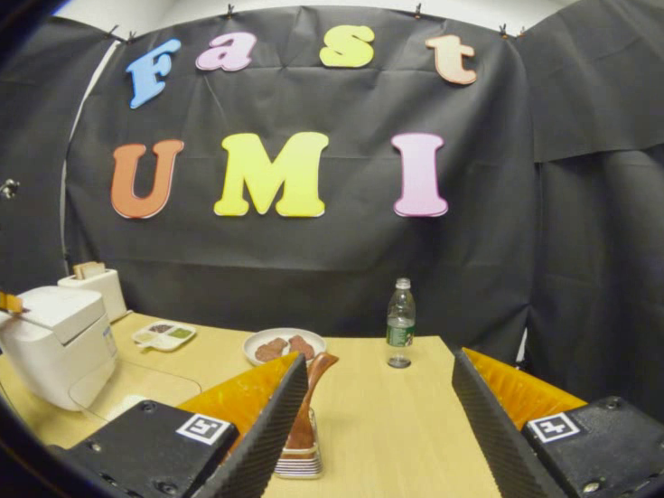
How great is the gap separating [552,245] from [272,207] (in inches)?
36.54

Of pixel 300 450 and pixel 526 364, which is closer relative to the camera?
pixel 300 450

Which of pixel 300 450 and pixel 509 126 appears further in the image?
pixel 509 126

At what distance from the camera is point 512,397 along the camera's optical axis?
85 millimetres

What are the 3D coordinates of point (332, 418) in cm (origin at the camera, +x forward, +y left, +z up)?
(42.1, 1.3, -33.0)

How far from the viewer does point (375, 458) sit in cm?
31.6

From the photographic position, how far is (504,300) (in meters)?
0.89

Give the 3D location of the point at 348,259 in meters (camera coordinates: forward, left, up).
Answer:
(0.878, -0.049, -0.037)

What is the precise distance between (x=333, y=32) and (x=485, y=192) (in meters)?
0.90

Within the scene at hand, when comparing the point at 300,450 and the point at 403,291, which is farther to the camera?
the point at 403,291

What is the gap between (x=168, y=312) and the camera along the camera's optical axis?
0.88 meters

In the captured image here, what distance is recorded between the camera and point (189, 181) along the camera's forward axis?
2.848ft

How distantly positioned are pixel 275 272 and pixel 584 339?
996 mm

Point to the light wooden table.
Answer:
(393, 455)

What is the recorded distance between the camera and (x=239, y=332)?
0.79m

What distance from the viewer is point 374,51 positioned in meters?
0.83

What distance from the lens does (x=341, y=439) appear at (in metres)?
0.36

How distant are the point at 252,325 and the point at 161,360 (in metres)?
0.37
